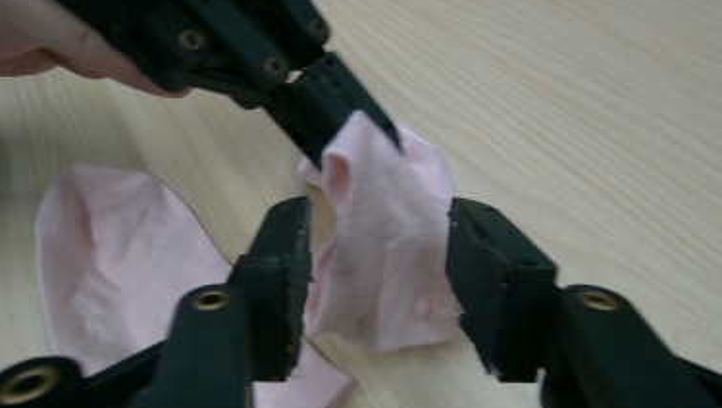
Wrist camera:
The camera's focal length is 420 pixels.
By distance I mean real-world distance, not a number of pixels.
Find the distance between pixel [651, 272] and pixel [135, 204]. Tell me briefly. Roughly 254 millimeters.
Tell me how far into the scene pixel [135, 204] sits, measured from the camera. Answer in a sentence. Pixel [135, 204] sits about 213 millimeters away.
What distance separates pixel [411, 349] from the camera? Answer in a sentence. It's 175 millimeters away.
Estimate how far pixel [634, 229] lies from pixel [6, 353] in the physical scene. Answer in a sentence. They're about 294 millimeters apart.
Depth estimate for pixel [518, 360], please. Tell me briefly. Close to 72 millimeters.
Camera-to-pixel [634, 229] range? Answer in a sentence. The camera is 210 millimeters from pixel [634, 229].
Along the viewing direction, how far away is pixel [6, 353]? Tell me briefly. 172 millimeters from the camera.
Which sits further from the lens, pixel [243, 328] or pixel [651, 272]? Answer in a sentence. Pixel [651, 272] is the more distant one.
